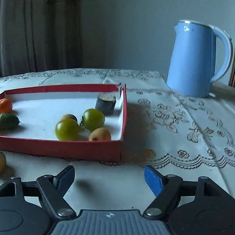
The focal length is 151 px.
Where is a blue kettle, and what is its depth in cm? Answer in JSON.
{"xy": [197, 60], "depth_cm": 33.1}
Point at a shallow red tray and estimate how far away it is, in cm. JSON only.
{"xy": [41, 148], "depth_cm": 17.2}
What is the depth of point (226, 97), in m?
0.41
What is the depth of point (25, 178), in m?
0.16
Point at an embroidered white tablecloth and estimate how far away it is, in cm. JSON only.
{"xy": [192, 128], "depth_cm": 24.2}
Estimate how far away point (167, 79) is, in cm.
44.4
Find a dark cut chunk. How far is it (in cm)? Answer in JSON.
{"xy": [106, 103], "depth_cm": 25.1}
